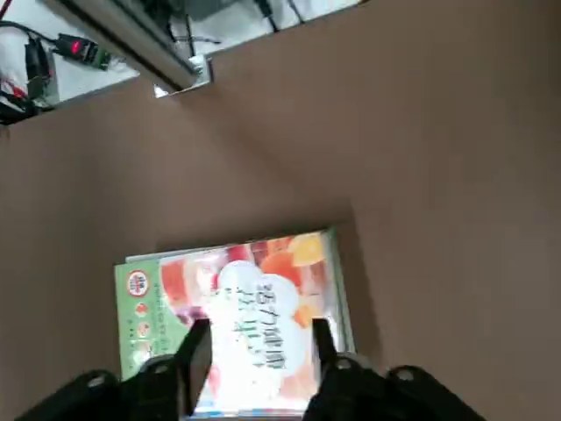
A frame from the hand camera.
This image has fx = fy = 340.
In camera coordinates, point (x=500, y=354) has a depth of 340 millimetres.
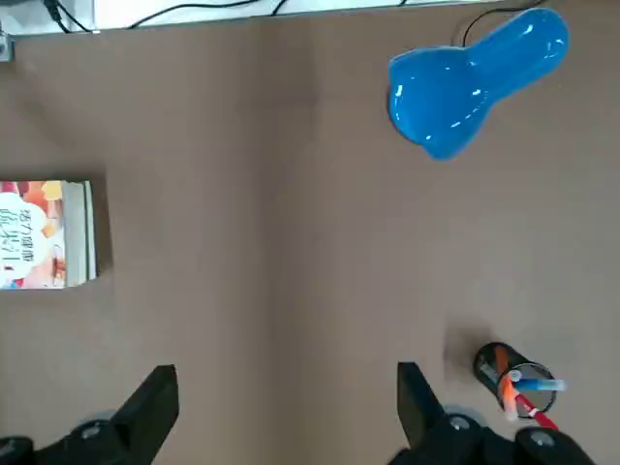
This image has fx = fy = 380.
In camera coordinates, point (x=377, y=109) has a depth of 623 millimetres.
